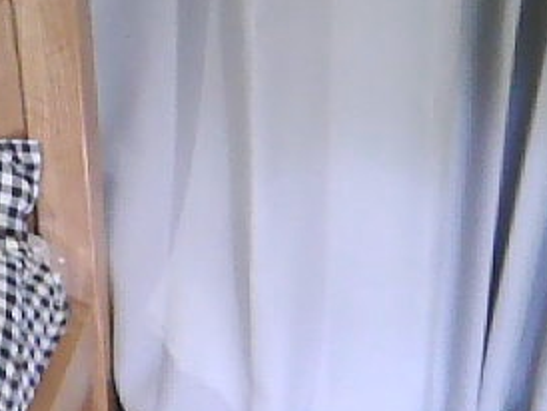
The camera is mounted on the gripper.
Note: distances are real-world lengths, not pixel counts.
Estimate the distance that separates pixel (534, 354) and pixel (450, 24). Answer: 58.0 centimeters
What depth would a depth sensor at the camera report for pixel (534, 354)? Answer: 144.4 centimeters
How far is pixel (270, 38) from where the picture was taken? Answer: 107.1 centimeters
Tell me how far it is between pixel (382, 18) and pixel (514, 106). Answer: 25.3 centimeters
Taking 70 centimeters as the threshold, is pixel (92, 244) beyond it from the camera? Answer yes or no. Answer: Yes
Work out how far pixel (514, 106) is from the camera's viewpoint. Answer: 125.1 centimeters
